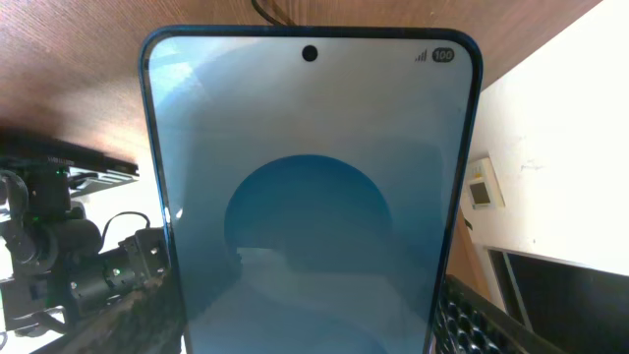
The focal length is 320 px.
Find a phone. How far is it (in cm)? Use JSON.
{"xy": [311, 118], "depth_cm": 7.5}
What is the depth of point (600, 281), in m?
0.649
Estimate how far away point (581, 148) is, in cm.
50.0
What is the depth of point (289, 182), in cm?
8.0
